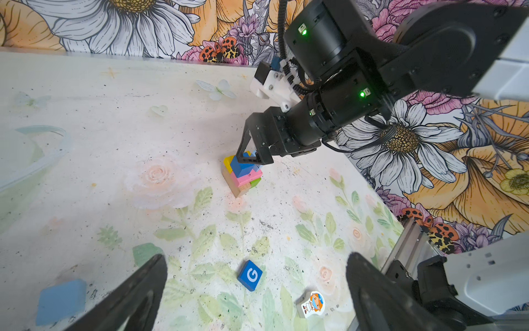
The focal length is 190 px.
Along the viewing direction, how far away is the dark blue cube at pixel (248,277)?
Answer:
29.4 cm
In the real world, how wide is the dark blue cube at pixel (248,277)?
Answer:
3.3 cm
